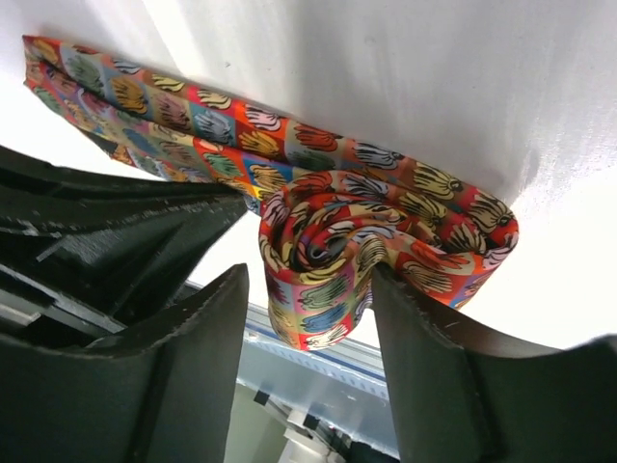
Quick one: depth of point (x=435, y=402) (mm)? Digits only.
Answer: 77
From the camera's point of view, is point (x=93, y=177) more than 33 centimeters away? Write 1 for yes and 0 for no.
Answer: 0
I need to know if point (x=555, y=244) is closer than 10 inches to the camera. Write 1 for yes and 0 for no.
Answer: 1
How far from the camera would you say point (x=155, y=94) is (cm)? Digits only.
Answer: 16.1
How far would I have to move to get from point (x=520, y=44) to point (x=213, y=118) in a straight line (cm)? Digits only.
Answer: 11.7
